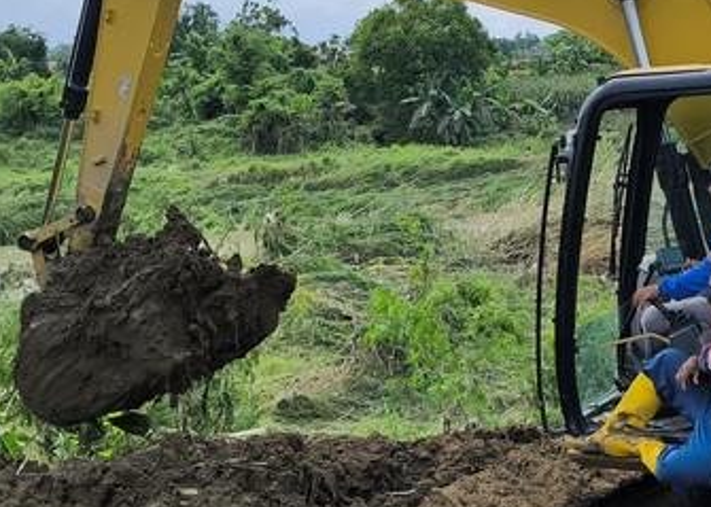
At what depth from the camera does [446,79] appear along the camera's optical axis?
2909cm

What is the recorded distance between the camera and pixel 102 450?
8.17m

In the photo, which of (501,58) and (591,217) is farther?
(501,58)

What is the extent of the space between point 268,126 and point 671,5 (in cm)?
2301

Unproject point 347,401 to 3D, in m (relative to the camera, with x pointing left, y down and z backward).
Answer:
(0.06, 1.05, -10.21)

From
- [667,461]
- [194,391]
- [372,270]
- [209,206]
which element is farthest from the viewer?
[209,206]

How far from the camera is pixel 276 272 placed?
7152 millimetres

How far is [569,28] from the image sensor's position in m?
6.09

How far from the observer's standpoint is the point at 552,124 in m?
28.4

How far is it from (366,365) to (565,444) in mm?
5258

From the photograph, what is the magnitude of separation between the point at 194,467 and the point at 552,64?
102 ft

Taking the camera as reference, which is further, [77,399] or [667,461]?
[77,399]

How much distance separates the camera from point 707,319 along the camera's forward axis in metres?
5.18

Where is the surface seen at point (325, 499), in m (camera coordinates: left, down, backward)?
(0.14, 1.14, -6.72)

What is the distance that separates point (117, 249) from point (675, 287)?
292cm

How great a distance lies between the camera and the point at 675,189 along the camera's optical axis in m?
5.63

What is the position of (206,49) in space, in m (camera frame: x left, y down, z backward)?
(3.71, -5.09, -35.88)

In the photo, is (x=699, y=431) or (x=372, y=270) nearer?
(x=699, y=431)

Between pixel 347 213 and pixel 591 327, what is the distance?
13046 mm

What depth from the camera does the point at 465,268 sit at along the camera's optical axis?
14898 millimetres

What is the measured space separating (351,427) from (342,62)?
2519 centimetres

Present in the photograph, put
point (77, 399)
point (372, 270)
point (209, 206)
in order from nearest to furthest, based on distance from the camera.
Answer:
point (77, 399), point (372, 270), point (209, 206)

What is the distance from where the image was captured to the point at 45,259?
24.0ft
